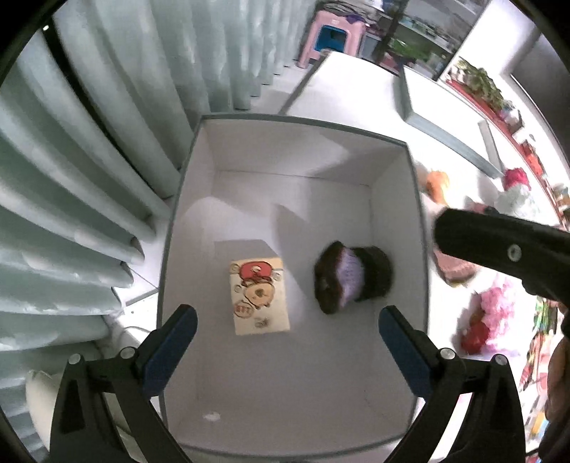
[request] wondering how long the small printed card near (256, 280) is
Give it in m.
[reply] 0.072 m
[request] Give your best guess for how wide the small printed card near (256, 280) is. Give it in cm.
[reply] 5.0 cm
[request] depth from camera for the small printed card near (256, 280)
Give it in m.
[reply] 0.204 m
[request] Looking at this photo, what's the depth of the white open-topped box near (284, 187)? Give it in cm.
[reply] 25.3 cm
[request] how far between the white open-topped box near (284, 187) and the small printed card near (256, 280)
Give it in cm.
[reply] 11.5 cm
